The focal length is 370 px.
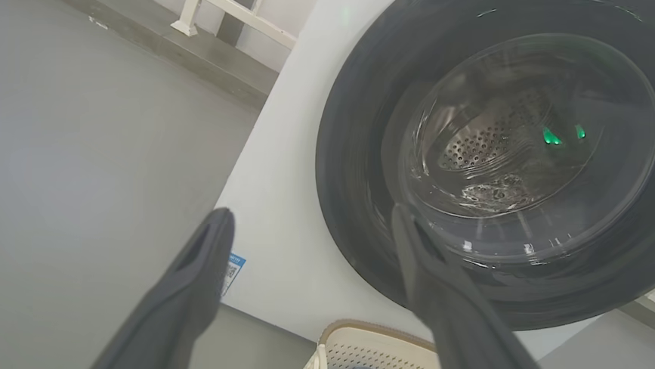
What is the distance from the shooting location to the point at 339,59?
389 mm

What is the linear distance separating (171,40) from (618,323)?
194.8 cm

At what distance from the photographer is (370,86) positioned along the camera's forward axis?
382mm

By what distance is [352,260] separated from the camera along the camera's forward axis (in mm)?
493

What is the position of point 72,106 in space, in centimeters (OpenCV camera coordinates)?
(-57.0, -17.5, 80.6)

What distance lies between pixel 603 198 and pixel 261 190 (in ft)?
1.445

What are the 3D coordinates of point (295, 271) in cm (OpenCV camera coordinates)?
(-4.8, 12.9, 55.3)

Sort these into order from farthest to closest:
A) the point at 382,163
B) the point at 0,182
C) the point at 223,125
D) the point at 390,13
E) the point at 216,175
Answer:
the point at 223,125
the point at 216,175
the point at 0,182
the point at 382,163
the point at 390,13

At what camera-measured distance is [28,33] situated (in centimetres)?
91.8

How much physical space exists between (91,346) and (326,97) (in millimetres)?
442

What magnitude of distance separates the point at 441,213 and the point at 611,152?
0.217 metres

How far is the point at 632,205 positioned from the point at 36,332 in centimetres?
75.6

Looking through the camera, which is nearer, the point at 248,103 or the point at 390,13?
the point at 390,13

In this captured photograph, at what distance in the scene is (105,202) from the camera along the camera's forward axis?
662 millimetres

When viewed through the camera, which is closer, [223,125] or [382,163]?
[382,163]

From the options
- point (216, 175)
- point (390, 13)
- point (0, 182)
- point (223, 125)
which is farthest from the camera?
point (223, 125)

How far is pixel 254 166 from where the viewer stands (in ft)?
1.522

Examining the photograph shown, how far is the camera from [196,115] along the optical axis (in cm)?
102.6

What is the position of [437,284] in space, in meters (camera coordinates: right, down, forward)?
(0.023, 0.021, 0.078)

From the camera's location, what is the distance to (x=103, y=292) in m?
0.540

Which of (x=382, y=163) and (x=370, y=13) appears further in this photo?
(x=382, y=163)

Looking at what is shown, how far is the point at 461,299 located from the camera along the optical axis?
0.238 feet

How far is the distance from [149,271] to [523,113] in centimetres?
59.8
